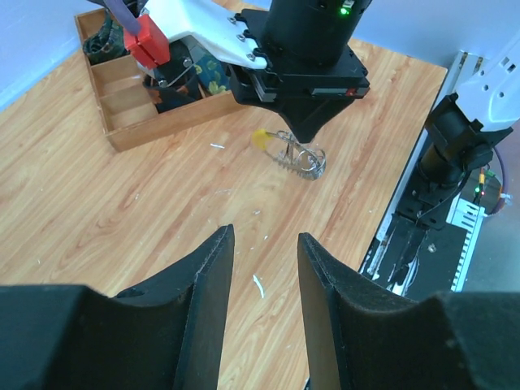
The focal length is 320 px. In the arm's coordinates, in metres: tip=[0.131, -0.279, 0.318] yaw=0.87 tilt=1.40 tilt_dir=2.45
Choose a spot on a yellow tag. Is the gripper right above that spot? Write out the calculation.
Yellow tag: at (261, 137)
Where the gripper would land: (272, 329)
Gap right in the image ~ -0.023 m
Gap up in the image ~ 0.308 m
Image right, in the arm's axes = (cos(yaw), sin(yaw)) = (cos(0.87), sin(0.87)) = (0.645, 0.764)
Image up, in the arm's axes = (-sin(yaw), cos(yaw)) = (-0.764, 0.645)
Move = gap right * image right + gap up * image up = -0.023 * (0.645, 0.764) + 0.308 * (-0.764, 0.645) = (-0.250, 0.181) m
New position = tip + move = (0.131, -0.279) + (-0.250, 0.181) = (-0.119, -0.098) m
Length of the move = sqrt((-0.250)**2 + 0.181**2) = 0.309 m
Lined up (within 0.02 m)? 0.309 >= 0.02, so no
